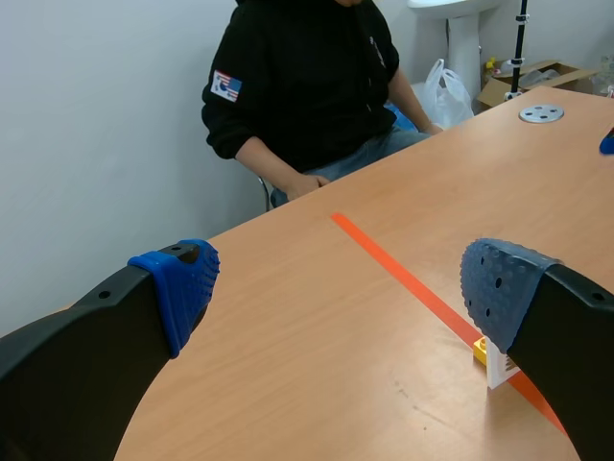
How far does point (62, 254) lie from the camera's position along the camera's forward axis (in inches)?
32.00

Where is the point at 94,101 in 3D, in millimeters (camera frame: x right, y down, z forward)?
(-459, -290, 794)

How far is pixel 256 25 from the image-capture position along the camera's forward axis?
0.823m

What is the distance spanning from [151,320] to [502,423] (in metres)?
0.337

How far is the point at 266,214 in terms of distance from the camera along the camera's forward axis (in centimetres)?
66.4

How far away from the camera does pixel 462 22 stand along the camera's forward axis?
6.539 ft

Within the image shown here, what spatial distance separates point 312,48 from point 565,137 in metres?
0.563

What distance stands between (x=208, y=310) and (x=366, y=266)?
219 millimetres

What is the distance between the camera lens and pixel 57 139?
0.757 meters

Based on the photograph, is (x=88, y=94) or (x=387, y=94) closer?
(x=88, y=94)

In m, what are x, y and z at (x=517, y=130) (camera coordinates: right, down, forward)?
(0.385, -0.200, 0.693)

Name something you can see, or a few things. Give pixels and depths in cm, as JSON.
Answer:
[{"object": "grey disc", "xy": [542, 113], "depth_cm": 71.5}, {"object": "brick", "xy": [478, 351], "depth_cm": 36.4}]

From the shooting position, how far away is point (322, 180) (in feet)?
3.058

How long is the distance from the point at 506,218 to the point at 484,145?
0.218 metres

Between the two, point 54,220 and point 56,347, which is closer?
point 56,347

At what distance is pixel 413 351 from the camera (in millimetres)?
394

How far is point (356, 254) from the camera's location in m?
0.528

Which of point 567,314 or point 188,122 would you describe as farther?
point 188,122
